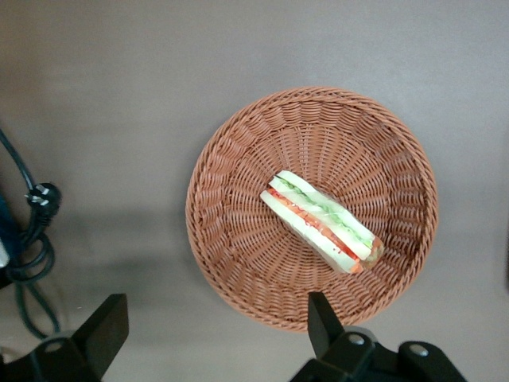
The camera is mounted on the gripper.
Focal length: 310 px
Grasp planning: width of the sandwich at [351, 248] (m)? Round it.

Roughly 0.05 meters.

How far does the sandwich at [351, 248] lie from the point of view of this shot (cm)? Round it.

Roughly 29 centimeters.

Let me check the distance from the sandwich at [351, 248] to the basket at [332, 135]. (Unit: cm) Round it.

Roughly 16 centimeters.

